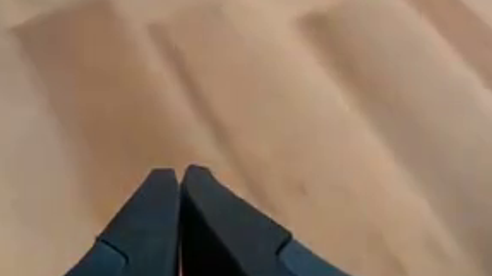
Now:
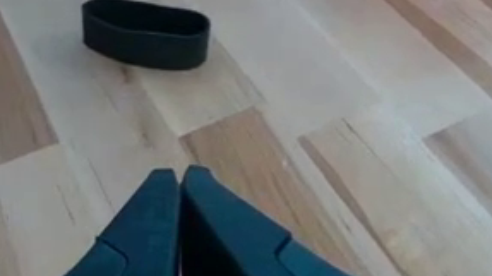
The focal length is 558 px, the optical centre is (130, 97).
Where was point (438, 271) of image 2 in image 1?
[286, 174]
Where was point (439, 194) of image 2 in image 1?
[301, 87]
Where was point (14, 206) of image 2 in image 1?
out of view
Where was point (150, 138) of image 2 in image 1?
out of view
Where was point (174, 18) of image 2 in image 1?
out of view
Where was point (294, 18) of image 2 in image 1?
out of view
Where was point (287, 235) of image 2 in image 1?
on the gripper
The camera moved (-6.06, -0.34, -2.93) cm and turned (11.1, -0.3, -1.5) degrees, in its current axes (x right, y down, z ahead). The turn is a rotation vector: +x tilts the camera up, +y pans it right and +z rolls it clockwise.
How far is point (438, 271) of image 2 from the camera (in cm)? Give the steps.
Match in image 1: (286, 174)
Lens distortion: small
Corrected for the turn = (286, 174) rotated by (-11.1, 0.3, 1.5) degrees = (293, 293)
Shift in x = 293 - 438 = -145 px
Pixels from centre = 293 - 130 = 163 px
Depth = (focal length * move right - pixels from centre * move ahead) / shift = (558 * (-6.06) - 163 * (-2.93)) / (-145) = (-3381.48 - (-477.59)) / (-145) = -2903.89 / (-145) = 20.0 cm
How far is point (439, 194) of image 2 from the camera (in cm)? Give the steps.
Match in image 1: (301, 87)
Lens distortion: small
Corrected for the turn = (301, 87) rotated by (-11.1, 0.3, 1.5) degrees = (306, 201)
Shift in x = 306 - 439 = -133 px
Pixels from centre = 306 - 130 = 176 px
Depth = (focal length * move right - pixels from centre * move ahead) / shift = (558 * (-6.06) - 176 * (-2.93)) / (-133) = (-3381.48 - (-515.68)) / (-133) = -2865.8 / (-133) = 21.5 cm
